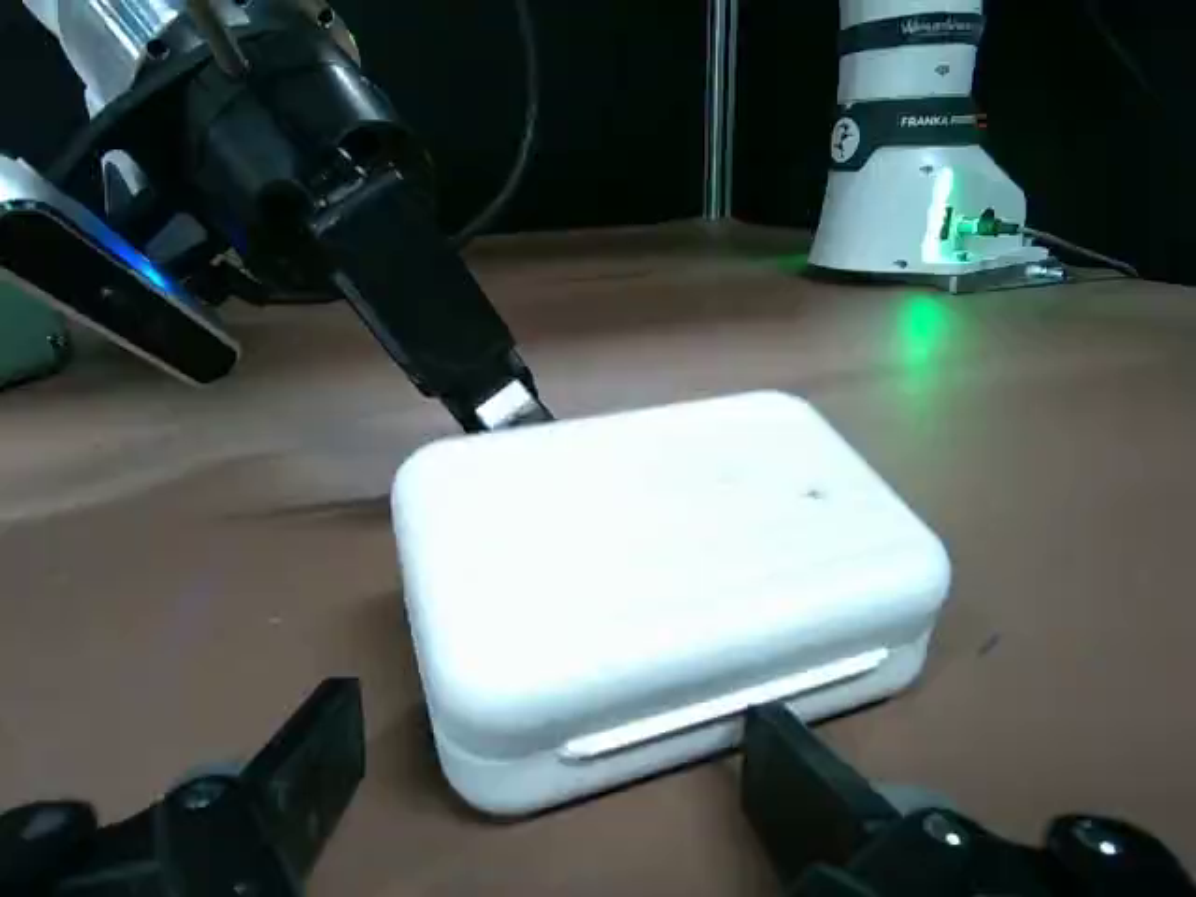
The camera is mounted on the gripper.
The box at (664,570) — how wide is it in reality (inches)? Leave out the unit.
4.2
